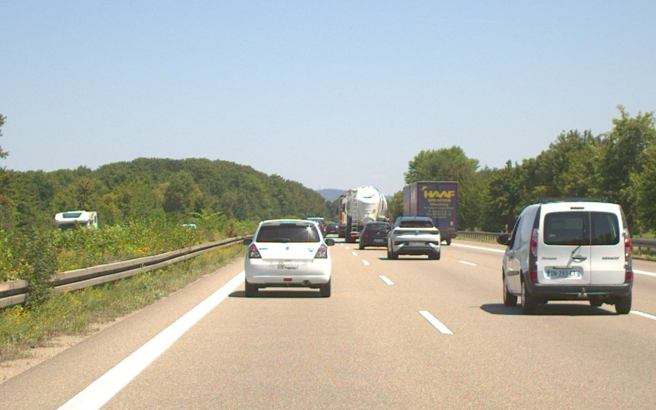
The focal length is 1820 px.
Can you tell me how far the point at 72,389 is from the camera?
630 inches

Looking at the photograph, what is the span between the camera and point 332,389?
16294 mm

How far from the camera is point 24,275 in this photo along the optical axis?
22.4 m

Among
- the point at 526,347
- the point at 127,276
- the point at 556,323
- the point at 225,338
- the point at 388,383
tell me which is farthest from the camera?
the point at 127,276

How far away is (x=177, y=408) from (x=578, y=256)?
45.8 ft

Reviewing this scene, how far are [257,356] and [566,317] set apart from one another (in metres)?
9.04

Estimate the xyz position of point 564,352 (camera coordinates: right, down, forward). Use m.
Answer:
(2.69, 1.67, 20.63)

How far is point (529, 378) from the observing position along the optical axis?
57.1ft

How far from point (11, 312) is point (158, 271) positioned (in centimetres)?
1296

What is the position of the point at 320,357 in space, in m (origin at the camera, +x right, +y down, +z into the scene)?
(-0.09, 1.66, 19.99)

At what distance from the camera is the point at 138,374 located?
17848 millimetres

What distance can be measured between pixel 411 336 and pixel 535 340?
5.55 ft

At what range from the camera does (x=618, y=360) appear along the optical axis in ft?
64.7

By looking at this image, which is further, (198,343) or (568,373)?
(198,343)

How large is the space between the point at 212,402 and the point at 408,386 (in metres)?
2.33

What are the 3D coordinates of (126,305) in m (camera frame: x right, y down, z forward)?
(-3.25, 1.62, 29.34)

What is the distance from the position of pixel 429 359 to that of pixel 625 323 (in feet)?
25.5

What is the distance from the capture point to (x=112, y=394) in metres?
15.9

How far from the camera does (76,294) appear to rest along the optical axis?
83.8ft

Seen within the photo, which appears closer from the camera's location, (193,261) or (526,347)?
(526,347)

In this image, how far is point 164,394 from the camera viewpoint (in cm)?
1562

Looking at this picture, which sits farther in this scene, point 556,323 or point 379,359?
point 556,323

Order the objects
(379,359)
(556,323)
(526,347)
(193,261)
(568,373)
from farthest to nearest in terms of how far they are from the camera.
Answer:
(193,261)
(556,323)
(526,347)
(379,359)
(568,373)
